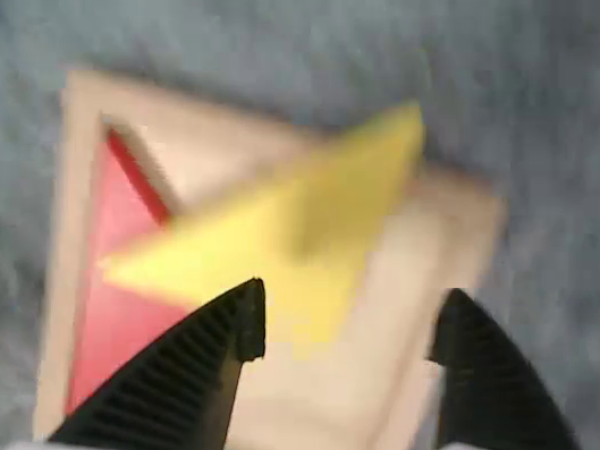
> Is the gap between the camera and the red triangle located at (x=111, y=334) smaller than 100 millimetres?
no
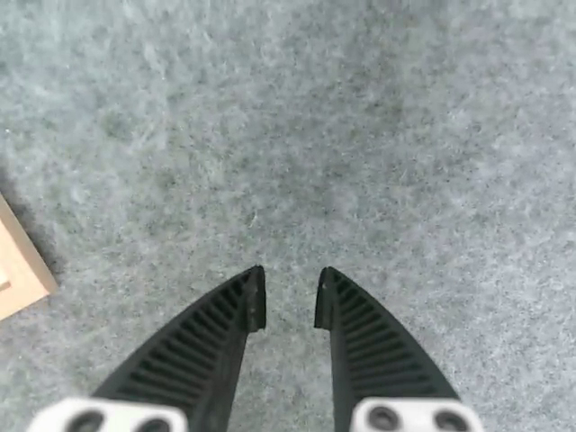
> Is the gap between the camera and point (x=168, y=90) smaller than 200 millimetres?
yes
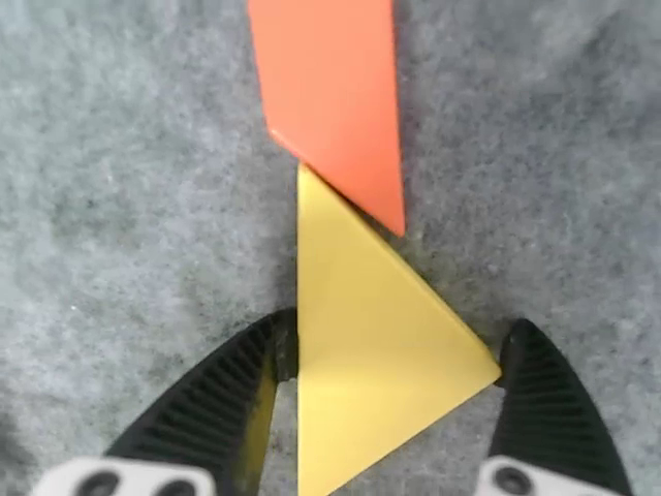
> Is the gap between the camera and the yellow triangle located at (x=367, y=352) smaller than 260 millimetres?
yes
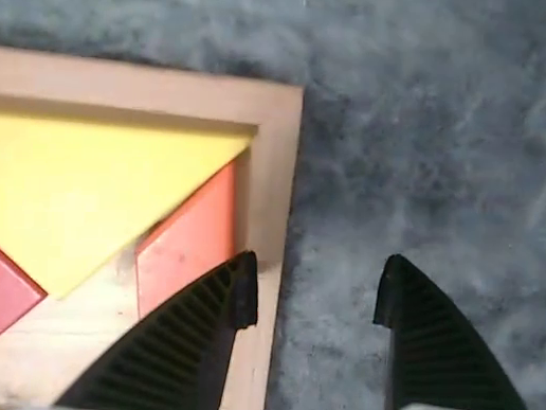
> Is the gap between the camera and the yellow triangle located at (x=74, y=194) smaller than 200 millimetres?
yes
